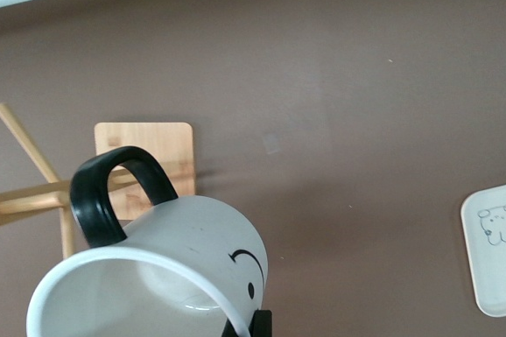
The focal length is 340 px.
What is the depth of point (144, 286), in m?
0.211
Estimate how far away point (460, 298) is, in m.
0.570
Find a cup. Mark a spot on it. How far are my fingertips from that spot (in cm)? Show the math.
Where the fingertips would meet: at (251, 330), depth: about 16.4 cm
Cup: at (156, 289), depth: about 21.5 cm
Forward = object depth - fingertip depth = 21.5 - 16.4 = 5.1 cm
Right of the fingertips: about -6.4 cm
Down from the fingertips: about -0.7 cm
Total distance = sqrt(forward^2 + right^2 + down^2) = sqrt(5.1^2 + (-6.4)^2 + (-0.7)^2) = 8.2 cm
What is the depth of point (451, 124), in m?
0.519
